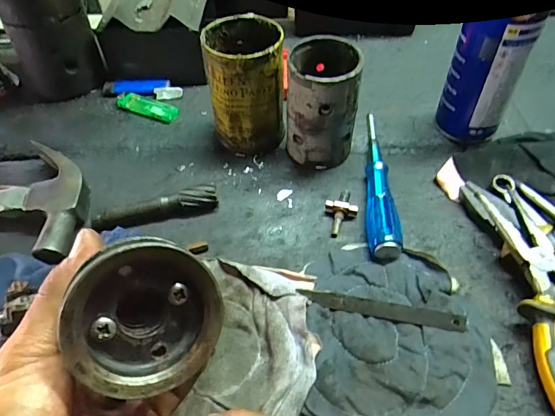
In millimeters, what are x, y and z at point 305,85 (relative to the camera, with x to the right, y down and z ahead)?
(24, -104, 362)

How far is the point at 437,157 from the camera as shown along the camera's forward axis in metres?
0.450

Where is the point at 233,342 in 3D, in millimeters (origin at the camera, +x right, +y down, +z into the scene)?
(-32, 98, 310)

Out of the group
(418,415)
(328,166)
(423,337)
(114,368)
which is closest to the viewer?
(114,368)

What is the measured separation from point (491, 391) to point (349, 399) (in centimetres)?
9.6

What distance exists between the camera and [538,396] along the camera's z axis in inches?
11.05

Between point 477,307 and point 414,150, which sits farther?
point 414,150

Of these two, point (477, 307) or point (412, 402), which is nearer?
point (412, 402)

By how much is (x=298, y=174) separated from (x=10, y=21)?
352 mm

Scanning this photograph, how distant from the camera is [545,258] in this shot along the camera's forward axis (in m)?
0.316

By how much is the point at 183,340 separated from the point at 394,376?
15.2 cm

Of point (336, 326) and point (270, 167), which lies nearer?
point (336, 326)

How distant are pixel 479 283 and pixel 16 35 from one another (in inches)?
20.92

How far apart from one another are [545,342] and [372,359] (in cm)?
11.3

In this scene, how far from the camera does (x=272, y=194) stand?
0.417 meters

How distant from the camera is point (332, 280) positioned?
0.348 metres

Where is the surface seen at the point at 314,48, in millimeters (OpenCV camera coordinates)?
(34, -149, 398)

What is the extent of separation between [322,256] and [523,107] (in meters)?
0.329

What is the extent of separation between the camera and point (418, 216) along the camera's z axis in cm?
38.9

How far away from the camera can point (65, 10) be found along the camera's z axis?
18.38 inches

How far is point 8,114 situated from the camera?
51.0 cm

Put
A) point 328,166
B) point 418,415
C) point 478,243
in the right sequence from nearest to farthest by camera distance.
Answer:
point 418,415 < point 478,243 < point 328,166

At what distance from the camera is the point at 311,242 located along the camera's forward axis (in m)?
0.381
